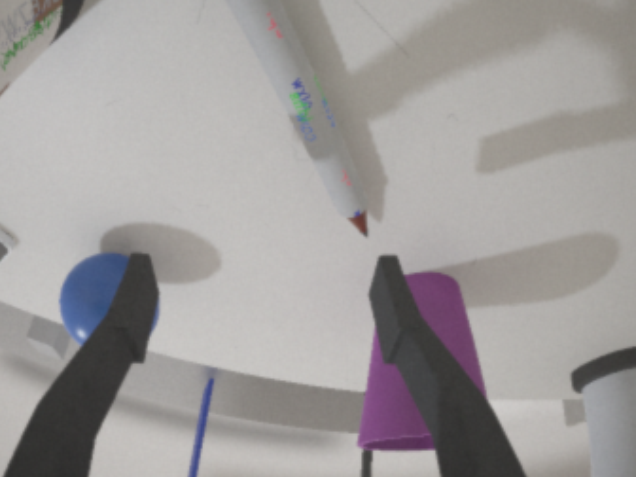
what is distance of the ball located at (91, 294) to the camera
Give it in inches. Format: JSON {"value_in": 6.6}
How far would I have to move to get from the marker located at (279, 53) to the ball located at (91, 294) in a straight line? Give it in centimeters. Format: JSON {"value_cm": 14.3}
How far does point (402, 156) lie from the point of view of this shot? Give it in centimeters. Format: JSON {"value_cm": 13.9}
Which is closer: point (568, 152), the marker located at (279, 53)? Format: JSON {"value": "marker located at (279, 53)"}
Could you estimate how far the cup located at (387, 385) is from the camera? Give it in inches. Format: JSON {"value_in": 6.7}
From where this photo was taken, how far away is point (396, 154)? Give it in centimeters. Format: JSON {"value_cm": 13.9}
